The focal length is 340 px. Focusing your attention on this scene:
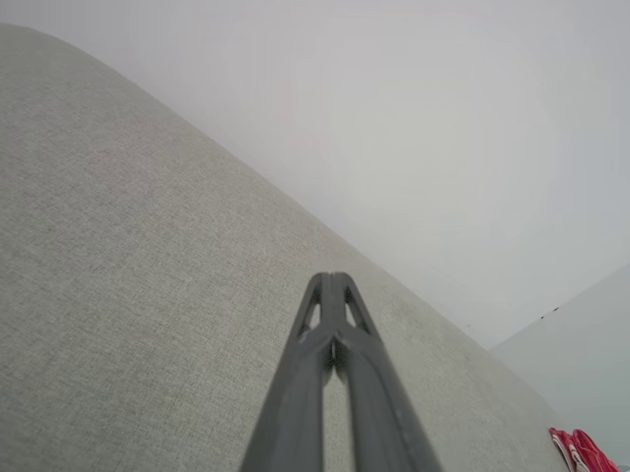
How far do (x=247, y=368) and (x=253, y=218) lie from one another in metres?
0.17

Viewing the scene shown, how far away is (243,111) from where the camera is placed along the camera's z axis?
56.7 cm

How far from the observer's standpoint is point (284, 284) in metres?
0.31

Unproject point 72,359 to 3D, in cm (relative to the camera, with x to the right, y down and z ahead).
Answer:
(-12.3, 6.3, 17.7)

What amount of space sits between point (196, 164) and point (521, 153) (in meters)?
0.53

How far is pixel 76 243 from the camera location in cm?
21.7

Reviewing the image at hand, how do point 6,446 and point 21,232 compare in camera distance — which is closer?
point 6,446

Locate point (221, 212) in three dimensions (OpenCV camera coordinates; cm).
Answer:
(-8.9, -2.3, 33.1)

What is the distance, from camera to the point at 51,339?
0.18 m

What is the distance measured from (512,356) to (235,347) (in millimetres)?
890

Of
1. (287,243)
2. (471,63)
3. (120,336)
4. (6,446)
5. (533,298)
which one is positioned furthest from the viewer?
(533,298)

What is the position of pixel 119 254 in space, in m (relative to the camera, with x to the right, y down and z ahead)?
(-0.129, 0.012, 0.231)

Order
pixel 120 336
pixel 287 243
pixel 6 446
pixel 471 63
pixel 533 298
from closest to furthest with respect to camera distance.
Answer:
pixel 6 446, pixel 120 336, pixel 287 243, pixel 471 63, pixel 533 298

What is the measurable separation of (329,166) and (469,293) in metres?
0.43

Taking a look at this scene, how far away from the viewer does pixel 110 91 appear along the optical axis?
37.1 centimetres

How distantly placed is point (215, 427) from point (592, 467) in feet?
1.81

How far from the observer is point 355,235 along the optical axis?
0.68m

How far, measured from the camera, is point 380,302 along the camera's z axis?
405 mm

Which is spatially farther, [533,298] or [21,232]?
[533,298]

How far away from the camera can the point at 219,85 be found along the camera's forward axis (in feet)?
1.80

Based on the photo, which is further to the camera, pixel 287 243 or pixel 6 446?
pixel 287 243

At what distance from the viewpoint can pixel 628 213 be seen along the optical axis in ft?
2.04
